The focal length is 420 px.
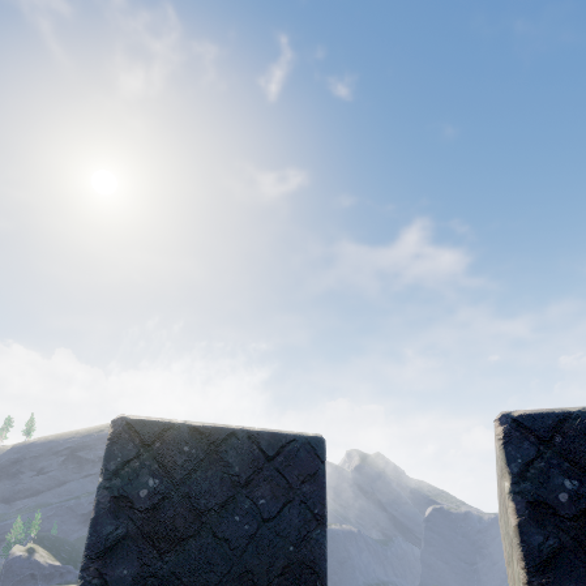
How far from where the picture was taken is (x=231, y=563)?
2.19 metres

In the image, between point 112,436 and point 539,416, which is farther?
point 112,436

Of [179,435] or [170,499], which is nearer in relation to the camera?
[170,499]

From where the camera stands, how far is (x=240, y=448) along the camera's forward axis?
8.20 ft

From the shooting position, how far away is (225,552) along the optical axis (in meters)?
2.20

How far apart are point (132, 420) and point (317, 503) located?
1.24m

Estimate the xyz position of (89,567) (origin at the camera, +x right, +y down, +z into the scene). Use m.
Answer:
(-1.00, 1.36, 1.96)

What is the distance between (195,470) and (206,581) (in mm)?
570

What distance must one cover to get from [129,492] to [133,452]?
21 cm

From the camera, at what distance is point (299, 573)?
230cm

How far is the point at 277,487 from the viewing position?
2.48 m

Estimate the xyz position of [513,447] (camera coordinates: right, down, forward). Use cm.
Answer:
(109, 78, 198)

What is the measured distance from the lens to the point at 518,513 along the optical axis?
6.07 ft

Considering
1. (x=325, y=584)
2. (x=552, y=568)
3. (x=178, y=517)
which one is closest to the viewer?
(x=552, y=568)

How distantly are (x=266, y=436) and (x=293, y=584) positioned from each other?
2.76 feet

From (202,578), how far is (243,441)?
75 centimetres

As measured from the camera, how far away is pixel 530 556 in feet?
5.75

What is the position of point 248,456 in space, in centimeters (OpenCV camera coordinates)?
(-27, 103, 250)

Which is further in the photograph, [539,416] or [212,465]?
[212,465]

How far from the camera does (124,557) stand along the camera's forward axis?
202cm

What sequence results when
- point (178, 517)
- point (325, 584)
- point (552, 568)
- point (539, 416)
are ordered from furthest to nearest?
point (325, 584) → point (178, 517) → point (539, 416) → point (552, 568)

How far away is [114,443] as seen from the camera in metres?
2.25

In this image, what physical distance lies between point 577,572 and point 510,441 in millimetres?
578
